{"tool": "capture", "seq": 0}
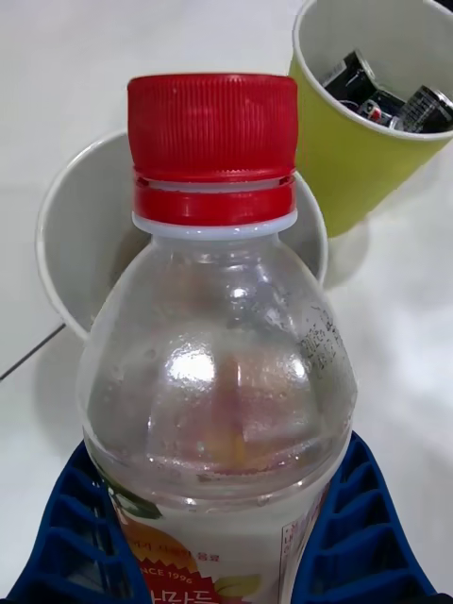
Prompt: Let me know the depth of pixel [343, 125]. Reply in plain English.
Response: About 13.3 inches from the camera.

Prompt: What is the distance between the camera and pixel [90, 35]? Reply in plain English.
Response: Around 23.9 inches.

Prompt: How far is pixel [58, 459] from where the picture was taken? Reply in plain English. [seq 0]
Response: That's 16.0 inches.

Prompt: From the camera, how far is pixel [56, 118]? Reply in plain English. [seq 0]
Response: Estimated at 21.5 inches.

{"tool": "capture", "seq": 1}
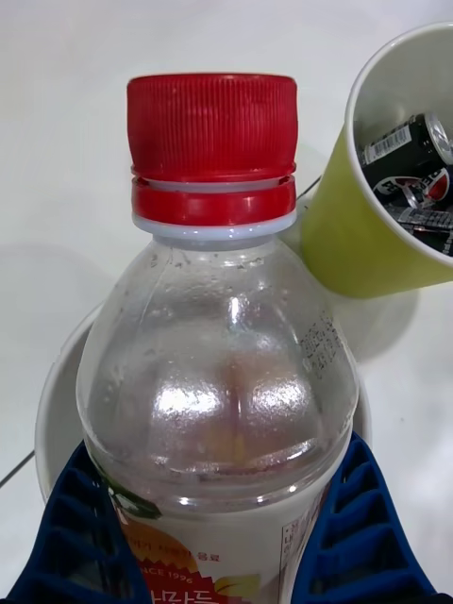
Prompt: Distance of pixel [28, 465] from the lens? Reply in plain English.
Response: Maybe 16.7 inches.

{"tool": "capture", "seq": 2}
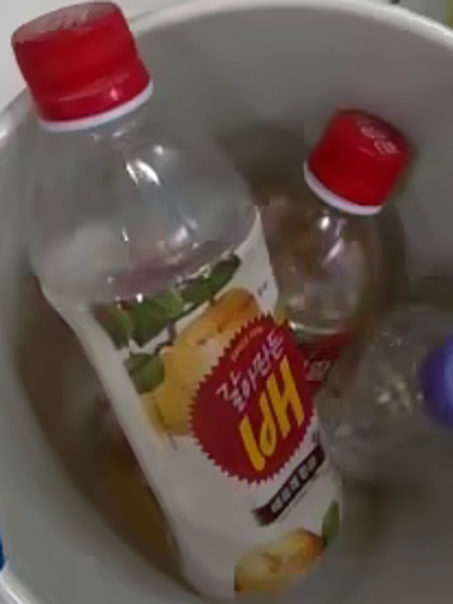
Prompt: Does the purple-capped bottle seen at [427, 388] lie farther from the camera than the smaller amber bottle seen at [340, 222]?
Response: No

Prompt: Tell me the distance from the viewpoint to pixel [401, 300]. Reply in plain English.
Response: It's about 13.4 inches away.

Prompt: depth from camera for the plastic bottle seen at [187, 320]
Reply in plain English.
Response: The depth is 9.8 inches.

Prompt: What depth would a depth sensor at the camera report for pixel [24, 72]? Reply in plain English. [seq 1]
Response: 19.8 inches, roughly.

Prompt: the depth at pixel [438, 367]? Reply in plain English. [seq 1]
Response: Looks like 18.8 inches.

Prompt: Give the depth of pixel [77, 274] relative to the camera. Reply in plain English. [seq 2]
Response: Pixel [77, 274] sits about 9.9 inches away.

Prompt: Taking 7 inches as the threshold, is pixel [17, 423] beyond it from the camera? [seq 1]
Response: Yes

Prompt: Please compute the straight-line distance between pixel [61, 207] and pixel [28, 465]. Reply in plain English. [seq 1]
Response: ~12.5 inches

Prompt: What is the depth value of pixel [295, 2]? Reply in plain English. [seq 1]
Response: Roughly 22.0 inches from the viewpoint.

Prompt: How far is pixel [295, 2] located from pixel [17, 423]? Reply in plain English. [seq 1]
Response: Estimated: 27.8 inches.

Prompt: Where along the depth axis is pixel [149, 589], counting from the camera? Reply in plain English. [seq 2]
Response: Close to 11.7 inches.

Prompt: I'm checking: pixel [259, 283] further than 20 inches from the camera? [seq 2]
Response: No

